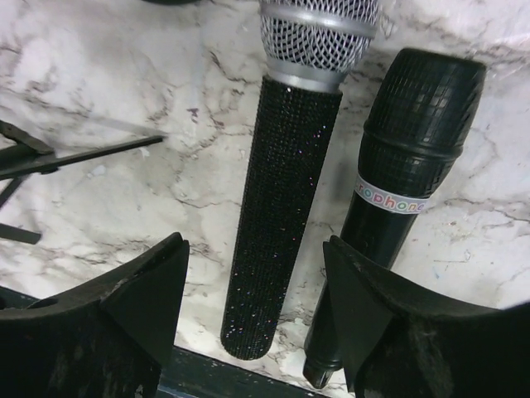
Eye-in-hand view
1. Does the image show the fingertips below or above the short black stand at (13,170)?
Below.
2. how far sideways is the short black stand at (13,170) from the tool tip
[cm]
12.7 centimeters left.
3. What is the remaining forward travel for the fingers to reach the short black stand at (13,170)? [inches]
1.6 inches.
